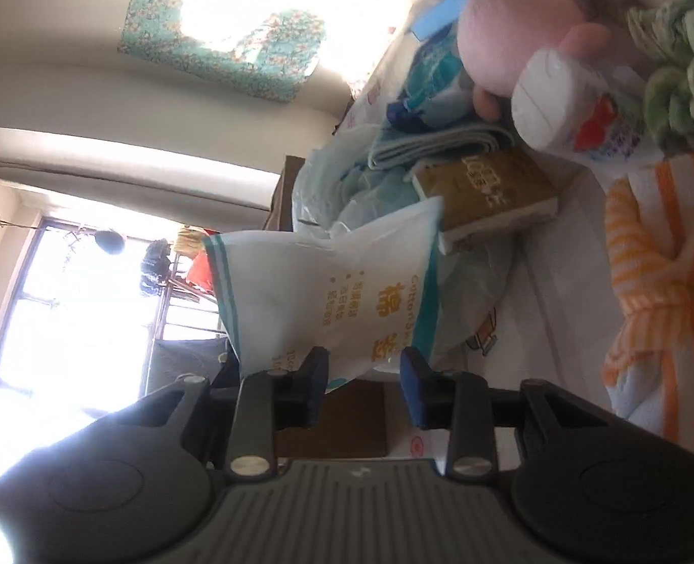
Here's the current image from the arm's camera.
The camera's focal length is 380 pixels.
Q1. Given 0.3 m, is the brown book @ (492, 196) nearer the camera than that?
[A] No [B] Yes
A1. B

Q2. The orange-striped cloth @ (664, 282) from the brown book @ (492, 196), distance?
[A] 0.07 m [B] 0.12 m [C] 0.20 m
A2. B

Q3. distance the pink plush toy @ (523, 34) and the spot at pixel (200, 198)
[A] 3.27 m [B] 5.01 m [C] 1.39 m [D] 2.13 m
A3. D

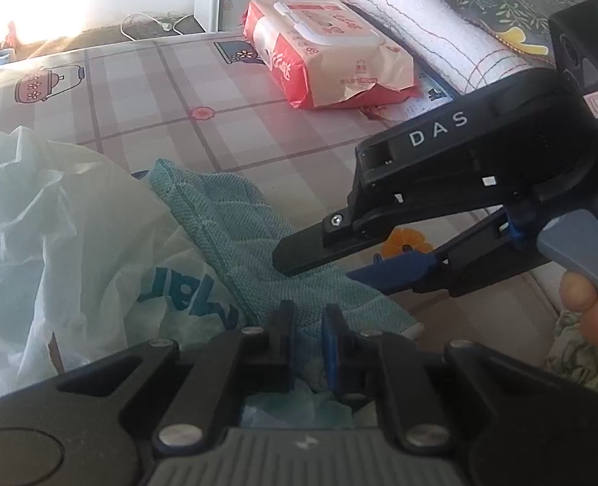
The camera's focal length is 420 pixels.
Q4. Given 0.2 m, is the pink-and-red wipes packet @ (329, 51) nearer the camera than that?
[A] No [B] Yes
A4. A

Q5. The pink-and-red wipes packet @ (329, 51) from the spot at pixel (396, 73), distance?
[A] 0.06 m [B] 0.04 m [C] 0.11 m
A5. A

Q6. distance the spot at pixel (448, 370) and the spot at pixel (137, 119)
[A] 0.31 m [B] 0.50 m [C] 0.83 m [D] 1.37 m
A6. A

